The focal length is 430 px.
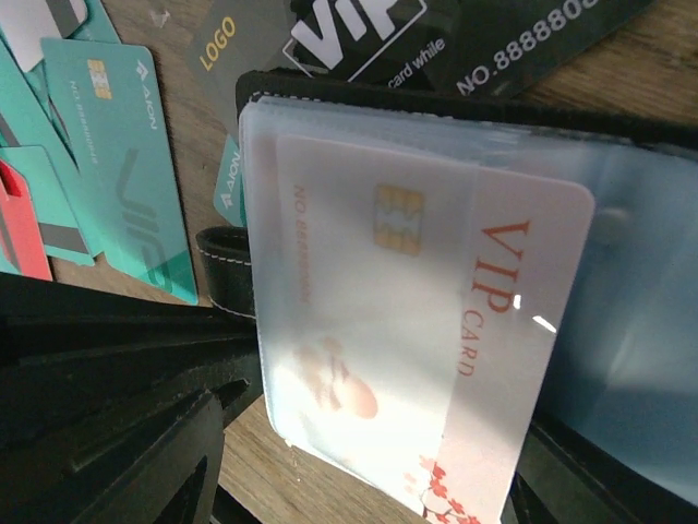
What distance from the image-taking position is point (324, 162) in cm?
7.5

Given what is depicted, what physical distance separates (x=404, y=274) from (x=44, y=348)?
0.263 ft

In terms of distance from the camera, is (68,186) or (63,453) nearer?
(63,453)

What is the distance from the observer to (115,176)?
0.485ft

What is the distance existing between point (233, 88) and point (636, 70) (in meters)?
0.08

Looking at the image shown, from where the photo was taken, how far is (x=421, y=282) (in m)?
0.07

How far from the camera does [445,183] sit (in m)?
0.06

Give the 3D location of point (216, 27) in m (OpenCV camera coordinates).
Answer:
(-0.030, -0.054, 0.097)

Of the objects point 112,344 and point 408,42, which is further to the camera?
point 112,344

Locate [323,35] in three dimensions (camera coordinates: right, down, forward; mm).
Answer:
(-5, -45, 83)

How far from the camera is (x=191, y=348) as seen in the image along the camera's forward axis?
0.10 m

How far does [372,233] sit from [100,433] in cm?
6.6

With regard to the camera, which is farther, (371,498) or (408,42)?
(371,498)

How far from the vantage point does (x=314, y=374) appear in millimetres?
102

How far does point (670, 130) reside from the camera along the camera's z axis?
60 mm

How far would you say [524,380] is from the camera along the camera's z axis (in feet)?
0.23

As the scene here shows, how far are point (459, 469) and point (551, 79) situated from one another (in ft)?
0.24
